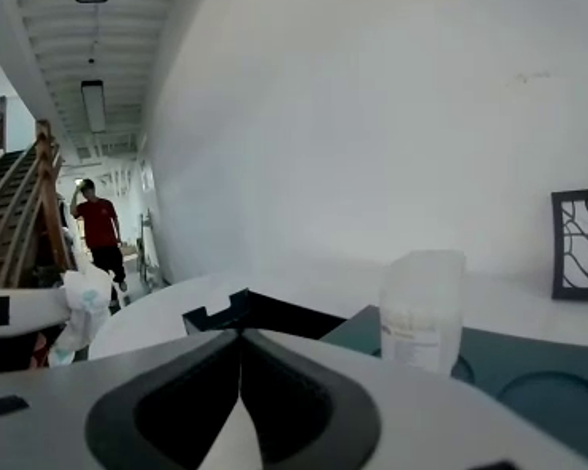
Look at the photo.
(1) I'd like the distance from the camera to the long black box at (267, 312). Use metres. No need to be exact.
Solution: It's roughly 0.39 m from the lens.
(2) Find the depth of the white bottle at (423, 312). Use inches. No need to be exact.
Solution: Around 5 in.
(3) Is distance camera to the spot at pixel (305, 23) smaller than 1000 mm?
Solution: Yes
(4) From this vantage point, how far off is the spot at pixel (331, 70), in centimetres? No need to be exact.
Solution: That's 53 cm.
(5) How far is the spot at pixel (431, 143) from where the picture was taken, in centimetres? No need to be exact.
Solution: The spot at pixel (431, 143) sits about 43 cm away.
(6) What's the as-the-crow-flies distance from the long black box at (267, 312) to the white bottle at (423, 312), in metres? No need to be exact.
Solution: Just about 0.31 m.
